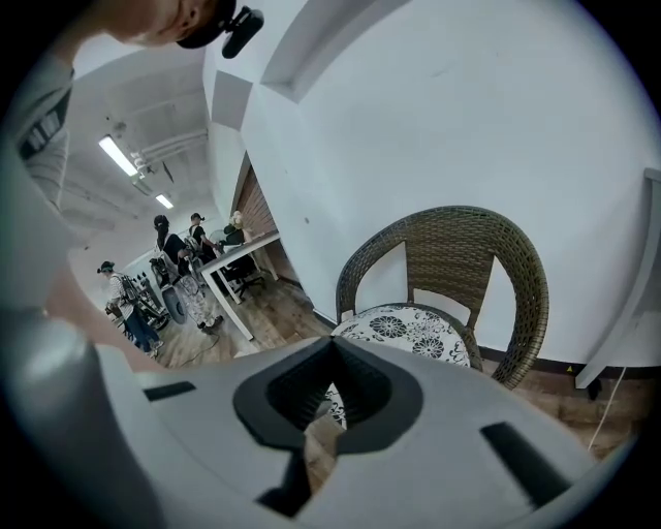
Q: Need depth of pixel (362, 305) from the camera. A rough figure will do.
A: Depth: 77 centimetres.
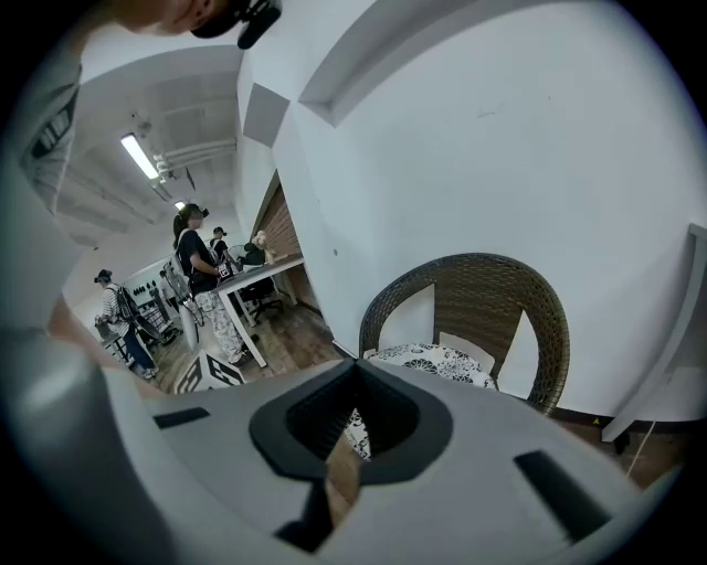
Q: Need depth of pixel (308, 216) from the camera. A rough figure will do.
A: Depth: 75 centimetres.
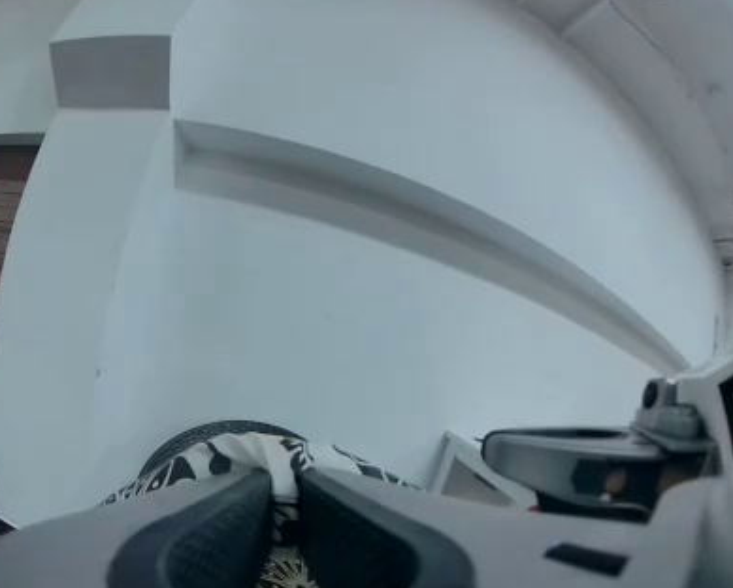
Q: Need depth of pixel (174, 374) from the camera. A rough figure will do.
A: Depth: 69 centimetres.
